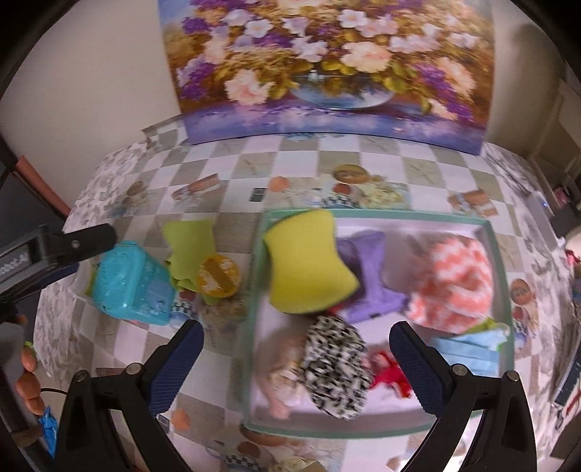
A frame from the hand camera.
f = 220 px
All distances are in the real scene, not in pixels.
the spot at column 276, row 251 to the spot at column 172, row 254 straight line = 15.5 centimetres
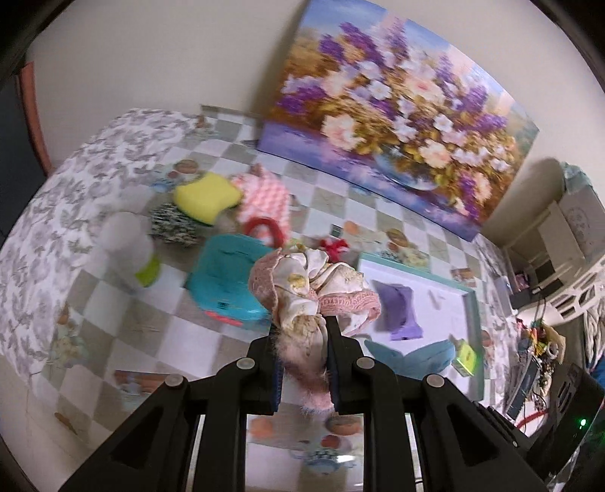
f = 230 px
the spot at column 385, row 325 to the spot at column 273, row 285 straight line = 27.2 centimetres
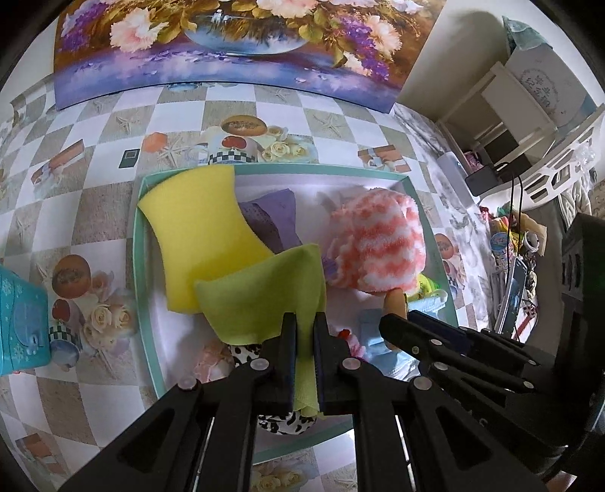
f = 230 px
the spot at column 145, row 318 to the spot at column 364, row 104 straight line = 43.2 centimetres
